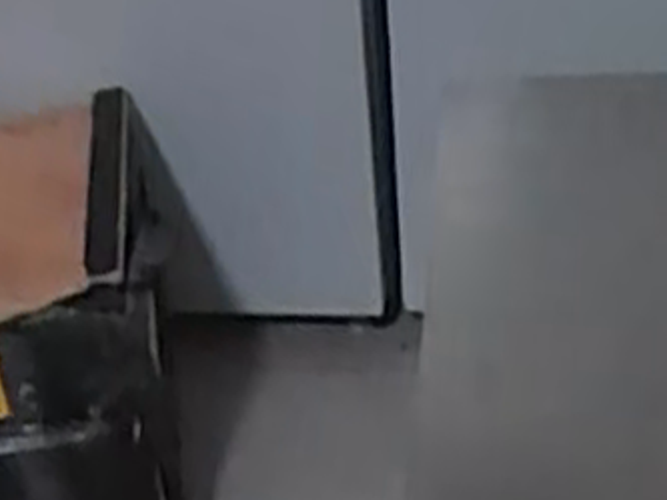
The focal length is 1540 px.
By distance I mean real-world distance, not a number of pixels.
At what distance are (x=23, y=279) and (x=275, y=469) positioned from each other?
437 mm

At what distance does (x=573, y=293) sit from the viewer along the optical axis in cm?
154.5

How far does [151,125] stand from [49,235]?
0.849ft

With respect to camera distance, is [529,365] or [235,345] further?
[235,345]

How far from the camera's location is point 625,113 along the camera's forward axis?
124.0 centimetres

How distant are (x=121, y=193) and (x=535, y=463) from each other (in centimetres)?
57.5

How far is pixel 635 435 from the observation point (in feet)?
5.369

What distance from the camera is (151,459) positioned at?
1.706 meters

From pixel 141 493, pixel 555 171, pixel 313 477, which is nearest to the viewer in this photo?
pixel 555 171

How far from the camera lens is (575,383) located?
1.637 meters

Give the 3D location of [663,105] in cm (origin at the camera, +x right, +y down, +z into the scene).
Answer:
(24.9, -11.0, 119.3)

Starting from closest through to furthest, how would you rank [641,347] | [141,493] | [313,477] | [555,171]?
[555,171] → [641,347] → [141,493] → [313,477]

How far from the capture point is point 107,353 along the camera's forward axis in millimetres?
1598

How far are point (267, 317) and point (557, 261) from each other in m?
0.626

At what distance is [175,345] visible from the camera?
1.824m

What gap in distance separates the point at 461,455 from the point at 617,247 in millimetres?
452

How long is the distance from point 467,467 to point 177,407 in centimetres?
34.6

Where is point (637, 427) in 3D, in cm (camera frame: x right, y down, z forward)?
(31.8, 18.6, 163.3)

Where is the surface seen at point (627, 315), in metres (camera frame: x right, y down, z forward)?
(0.285, 0.064, 1.521)

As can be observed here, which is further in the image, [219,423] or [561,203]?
[219,423]

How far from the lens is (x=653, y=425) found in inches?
63.78

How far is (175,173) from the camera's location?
1.981 metres
